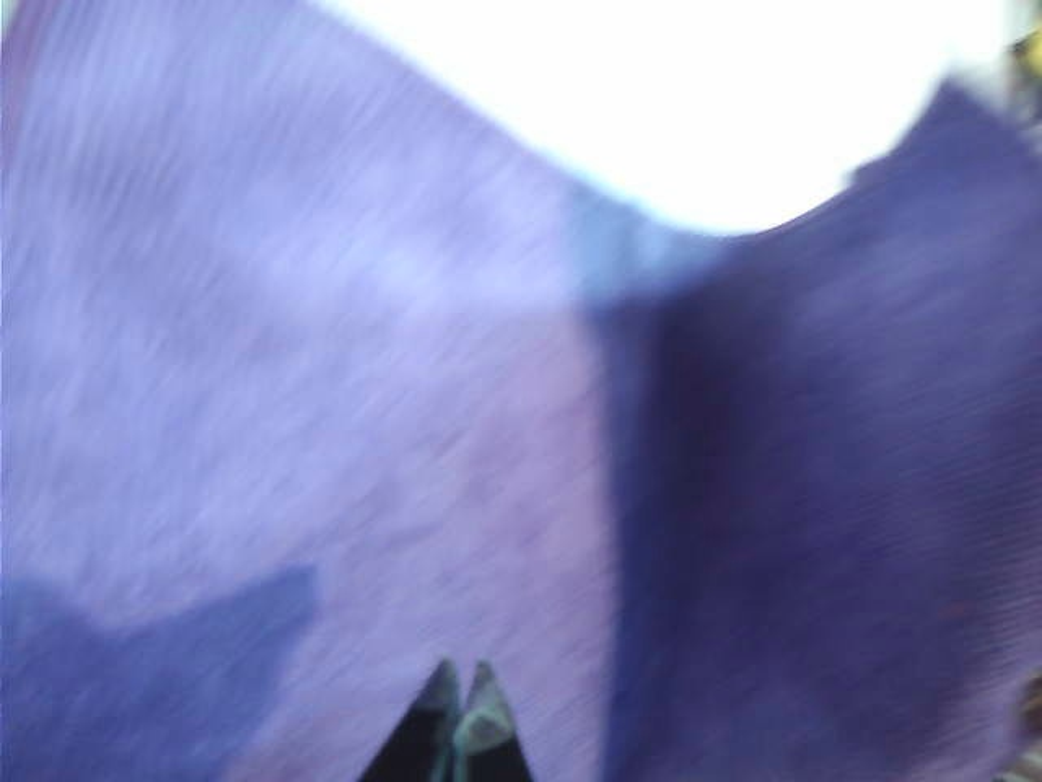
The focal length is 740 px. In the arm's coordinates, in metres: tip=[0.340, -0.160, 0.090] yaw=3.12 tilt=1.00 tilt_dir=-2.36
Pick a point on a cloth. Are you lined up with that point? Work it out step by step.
Cloth: pixel (326, 406)
Going straight down, the gripper lands at: (264, 635)
Error right in the image ~ 0.006 m
Error up in the image ~ 0.040 m
Image right, in the arm's axes = (cos(yaw), sin(yaw)) = (cos(3.12), sin(3.12)) = (-1.000, 0.022)
Image up, in the arm's axes = (-sin(yaw), cos(yaw)) = (-0.022, -1.000)
Move = error right * image right + error up * image up = 0.006 * (-1.000, 0.022) + 0.040 * (-0.022, -1.000) = (-0.007, -0.040) m
Goal = tip + move = (0.340, -0.160) + (-0.007, -0.040) = (0.333, -0.200) m
Length of the move = sqrt((-0.007)**2 + (-0.040)**2) = 0.041 m
Lined up (within 0.02 m)? 0.041 >= 0.02, so no
